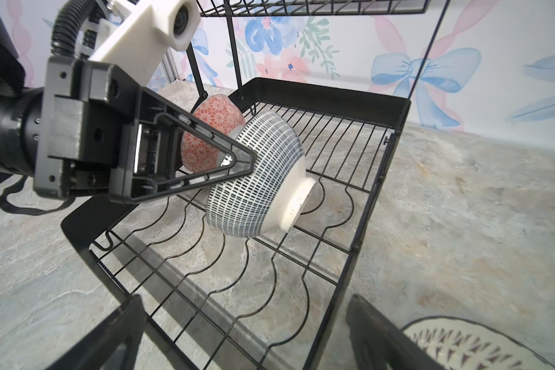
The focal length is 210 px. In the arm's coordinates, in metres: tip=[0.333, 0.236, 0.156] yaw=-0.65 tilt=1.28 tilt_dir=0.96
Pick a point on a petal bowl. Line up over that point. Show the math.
Petal bowl: pixel (222, 114)
Spot straight below the gripper: (269, 369)
Offset right in the image ≈ -0.039 m
Offset up in the image ≈ 0.230 m
Image right, in the arm's axes = (cos(yaw), sin(yaw)) = (cos(-0.65), sin(-0.65)) = (0.796, -0.605)
Image up, in the arm's axes = (-sin(yaw), cos(yaw)) = (0.605, 0.796)
Move = offset right * image right + offset up * image up = -0.039 * (0.796, -0.605) + 0.230 * (0.605, 0.796) = (0.108, 0.207) m
New position = tip + move = (0.333, 0.236) + (0.108, 0.207) = (0.441, 0.443) m
Distance to move = sqrt(0.108^2 + 0.207^2) = 0.233 m
Lined up to begin with (within 0.02 m)? 0.233 >= 0.02, so no
